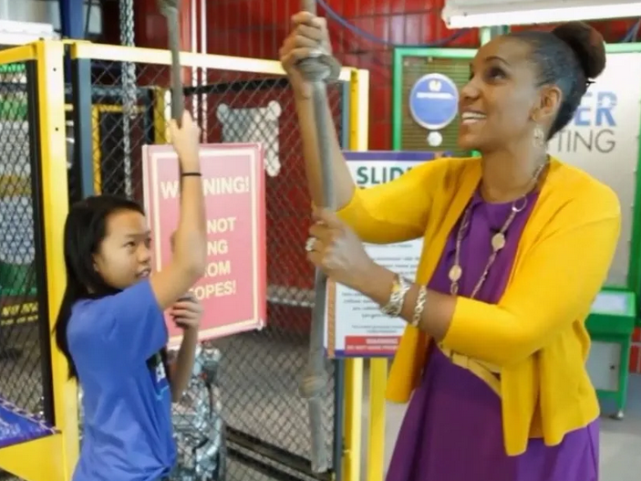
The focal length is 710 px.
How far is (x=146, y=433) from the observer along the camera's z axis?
1591 mm

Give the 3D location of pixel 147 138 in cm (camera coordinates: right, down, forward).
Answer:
(-70, -41, 286)

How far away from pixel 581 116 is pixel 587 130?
88 mm

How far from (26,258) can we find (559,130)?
210 cm

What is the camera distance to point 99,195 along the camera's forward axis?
1689 mm

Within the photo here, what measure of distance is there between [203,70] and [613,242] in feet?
10.7

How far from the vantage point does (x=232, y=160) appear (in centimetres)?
216

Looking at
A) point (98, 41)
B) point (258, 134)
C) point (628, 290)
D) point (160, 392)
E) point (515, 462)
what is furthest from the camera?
point (98, 41)

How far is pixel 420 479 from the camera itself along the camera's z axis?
134cm

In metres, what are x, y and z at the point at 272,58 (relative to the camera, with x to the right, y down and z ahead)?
(-0.36, -1.34, 5.27)

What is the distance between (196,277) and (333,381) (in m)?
1.36

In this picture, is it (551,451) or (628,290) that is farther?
(628,290)

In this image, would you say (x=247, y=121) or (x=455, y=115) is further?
(x=455, y=115)

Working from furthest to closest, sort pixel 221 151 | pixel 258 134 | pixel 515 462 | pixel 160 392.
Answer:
pixel 258 134, pixel 221 151, pixel 160 392, pixel 515 462

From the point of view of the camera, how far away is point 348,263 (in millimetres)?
1016

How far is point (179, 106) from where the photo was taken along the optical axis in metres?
1.12

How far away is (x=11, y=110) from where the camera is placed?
110 inches

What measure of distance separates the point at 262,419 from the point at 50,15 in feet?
11.8

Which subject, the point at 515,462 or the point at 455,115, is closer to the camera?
the point at 515,462

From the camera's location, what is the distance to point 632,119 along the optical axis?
3.87 meters

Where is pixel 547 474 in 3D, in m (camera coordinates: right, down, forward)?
(0.39, 0.40, 1.22)

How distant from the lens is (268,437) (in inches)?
140

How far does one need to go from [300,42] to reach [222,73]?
4.33 m
